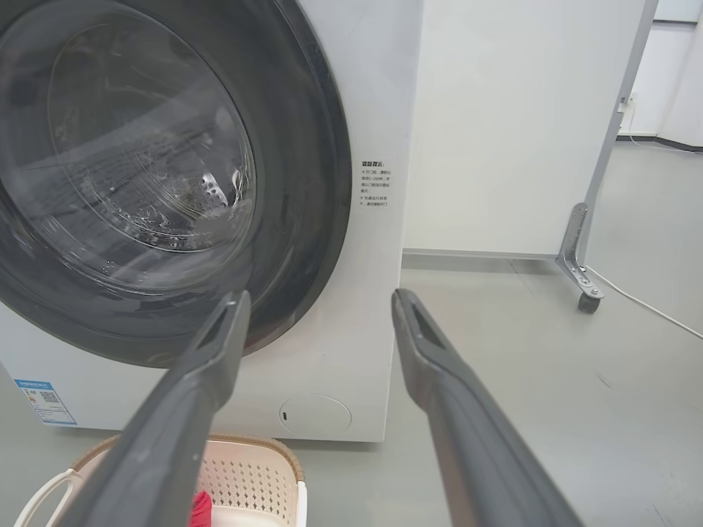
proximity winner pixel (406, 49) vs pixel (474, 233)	Pixel (406, 49).
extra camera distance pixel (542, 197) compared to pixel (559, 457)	16 inches.
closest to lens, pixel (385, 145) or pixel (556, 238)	Pixel (385, 145).
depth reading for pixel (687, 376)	29 inches.
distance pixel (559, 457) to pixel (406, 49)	25 inches.
